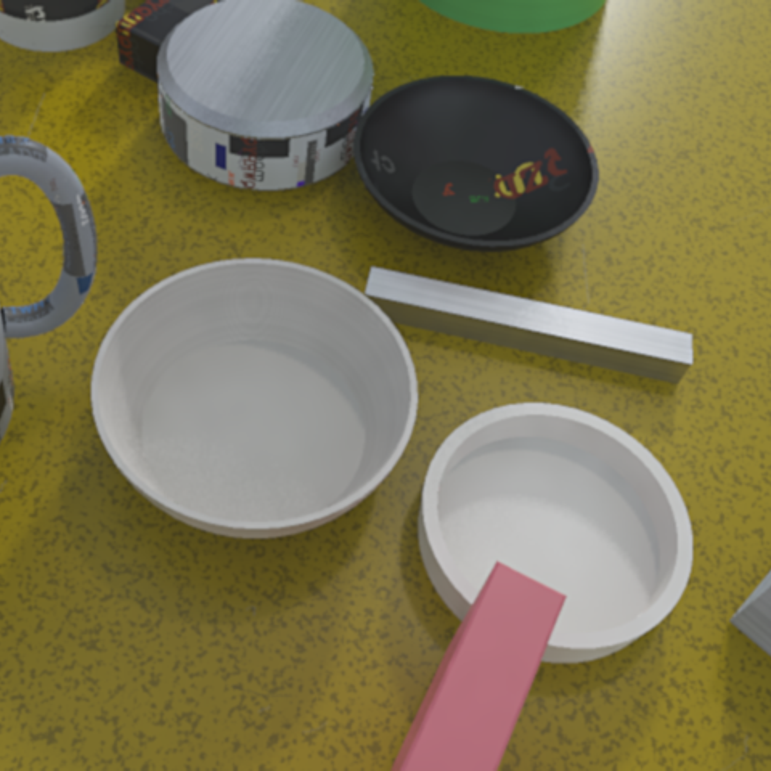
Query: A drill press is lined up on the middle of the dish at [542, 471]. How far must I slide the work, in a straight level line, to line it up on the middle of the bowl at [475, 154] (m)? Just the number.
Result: 0.15
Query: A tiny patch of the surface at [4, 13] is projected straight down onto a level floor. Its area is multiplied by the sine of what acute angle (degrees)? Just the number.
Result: 1
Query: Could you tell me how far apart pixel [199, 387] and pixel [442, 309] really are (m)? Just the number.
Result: 0.09
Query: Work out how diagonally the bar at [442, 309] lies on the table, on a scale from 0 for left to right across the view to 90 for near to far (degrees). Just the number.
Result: 10
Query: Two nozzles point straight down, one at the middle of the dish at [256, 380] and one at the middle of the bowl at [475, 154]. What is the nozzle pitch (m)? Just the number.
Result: 0.14
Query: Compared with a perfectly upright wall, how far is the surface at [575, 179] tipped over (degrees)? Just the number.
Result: 39
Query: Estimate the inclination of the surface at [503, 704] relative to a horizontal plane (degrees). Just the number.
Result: 0
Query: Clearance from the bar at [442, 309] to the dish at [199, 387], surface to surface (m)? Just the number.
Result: 0.02
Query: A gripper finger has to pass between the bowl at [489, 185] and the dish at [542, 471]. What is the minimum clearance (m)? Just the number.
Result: 0.06
